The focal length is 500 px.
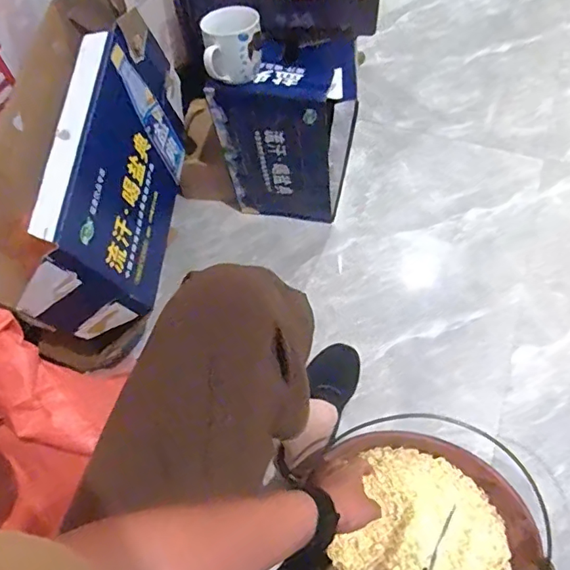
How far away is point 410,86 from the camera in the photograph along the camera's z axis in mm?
1220

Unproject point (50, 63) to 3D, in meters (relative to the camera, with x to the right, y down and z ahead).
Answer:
(-0.306, -0.290, 0.648)

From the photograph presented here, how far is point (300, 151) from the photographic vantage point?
2.776ft

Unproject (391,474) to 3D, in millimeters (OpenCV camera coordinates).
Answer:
(142, 253, 662)

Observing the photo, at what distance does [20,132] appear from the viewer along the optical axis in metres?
0.613

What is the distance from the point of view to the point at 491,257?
3.158 ft

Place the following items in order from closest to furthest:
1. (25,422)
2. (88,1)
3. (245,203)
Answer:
(25,422), (88,1), (245,203)

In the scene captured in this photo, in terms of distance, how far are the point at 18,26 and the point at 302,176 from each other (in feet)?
1.569

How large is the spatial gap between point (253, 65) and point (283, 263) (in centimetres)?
40.0

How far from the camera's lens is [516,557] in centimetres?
60.4

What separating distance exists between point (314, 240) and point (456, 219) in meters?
0.292

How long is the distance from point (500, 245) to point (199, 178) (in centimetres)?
61.0

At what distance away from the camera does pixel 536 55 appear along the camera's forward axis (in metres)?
1.274

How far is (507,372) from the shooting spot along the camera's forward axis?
0.852 m

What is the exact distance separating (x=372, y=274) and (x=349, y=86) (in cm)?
35.4

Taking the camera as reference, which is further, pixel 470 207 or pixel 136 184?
pixel 470 207

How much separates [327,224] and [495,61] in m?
0.698

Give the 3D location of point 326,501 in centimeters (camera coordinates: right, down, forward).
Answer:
(3.7, 19.4, 44.4)

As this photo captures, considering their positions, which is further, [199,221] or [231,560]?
[199,221]

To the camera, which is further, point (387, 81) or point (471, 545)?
point (387, 81)

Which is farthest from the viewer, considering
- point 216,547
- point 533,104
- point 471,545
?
point 533,104

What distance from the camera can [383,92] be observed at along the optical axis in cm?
119.7

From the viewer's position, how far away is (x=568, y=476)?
772 millimetres
